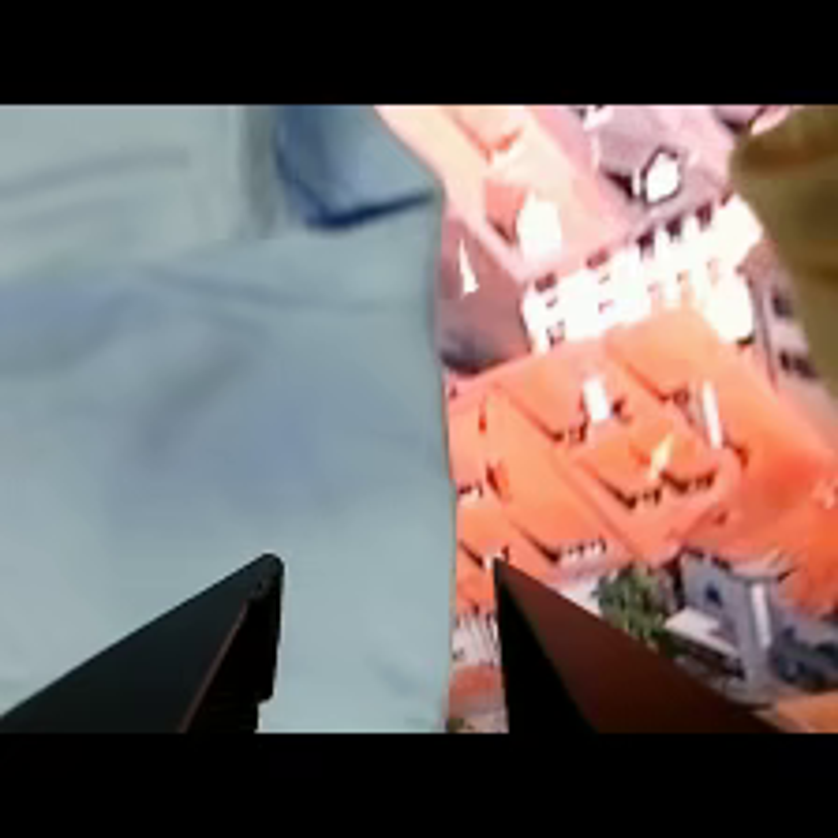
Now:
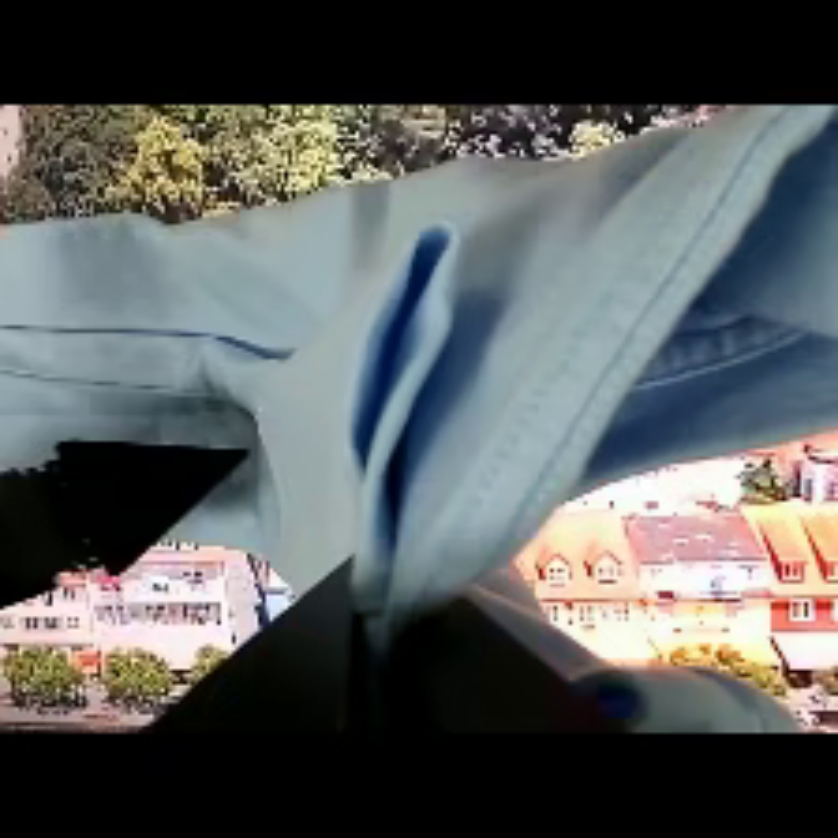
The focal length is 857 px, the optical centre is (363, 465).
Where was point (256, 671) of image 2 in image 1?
on the gripper
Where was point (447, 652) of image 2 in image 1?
on the gripper
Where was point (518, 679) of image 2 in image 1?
on the gripper
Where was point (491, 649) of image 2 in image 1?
on the gripper
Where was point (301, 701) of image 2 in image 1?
on the gripper
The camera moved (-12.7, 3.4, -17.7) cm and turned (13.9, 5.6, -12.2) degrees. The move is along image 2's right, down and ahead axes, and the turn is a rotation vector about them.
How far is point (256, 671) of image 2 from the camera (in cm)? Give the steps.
Match in image 1: it moves with the camera, so can't triangulate
Estimated depth ≈ 13.8 cm
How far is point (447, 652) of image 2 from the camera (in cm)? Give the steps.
Match in image 1: it moves with the camera, so can't triangulate
Estimated depth ≈ 14.9 cm
